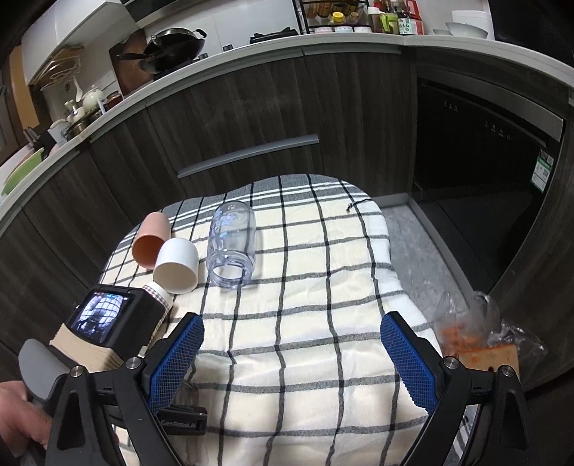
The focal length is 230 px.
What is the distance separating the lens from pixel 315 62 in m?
0.61

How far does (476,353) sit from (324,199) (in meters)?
0.61

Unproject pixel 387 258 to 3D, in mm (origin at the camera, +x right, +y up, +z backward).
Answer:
(135, -33, -287)

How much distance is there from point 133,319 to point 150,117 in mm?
862

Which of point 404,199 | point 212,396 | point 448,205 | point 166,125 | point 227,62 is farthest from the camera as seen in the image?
point 404,199

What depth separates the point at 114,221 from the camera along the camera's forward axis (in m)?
0.87

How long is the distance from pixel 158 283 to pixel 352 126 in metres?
0.81

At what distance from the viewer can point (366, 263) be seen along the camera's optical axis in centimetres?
28.7

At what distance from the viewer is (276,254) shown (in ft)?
1.09

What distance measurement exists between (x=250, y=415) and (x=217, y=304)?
15.3 centimetres

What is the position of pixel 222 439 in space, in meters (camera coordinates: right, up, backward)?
(-0.068, -0.205, -0.154)

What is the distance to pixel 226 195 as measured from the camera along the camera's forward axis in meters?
0.49

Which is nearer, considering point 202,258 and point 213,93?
point 202,258

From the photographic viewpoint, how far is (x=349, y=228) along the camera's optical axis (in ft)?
1.11

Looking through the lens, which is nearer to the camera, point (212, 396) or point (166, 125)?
point (212, 396)

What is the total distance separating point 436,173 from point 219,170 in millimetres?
831

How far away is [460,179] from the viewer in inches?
21.96

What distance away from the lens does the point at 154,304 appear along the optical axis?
137 millimetres

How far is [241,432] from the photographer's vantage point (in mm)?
160

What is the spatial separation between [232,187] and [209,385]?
0.82 metres

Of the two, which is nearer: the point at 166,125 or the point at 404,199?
the point at 166,125

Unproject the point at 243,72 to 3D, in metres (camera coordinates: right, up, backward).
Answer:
(-0.147, 0.540, -0.627)

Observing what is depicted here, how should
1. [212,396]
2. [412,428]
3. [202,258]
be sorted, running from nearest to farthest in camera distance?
[412,428] < [212,396] < [202,258]
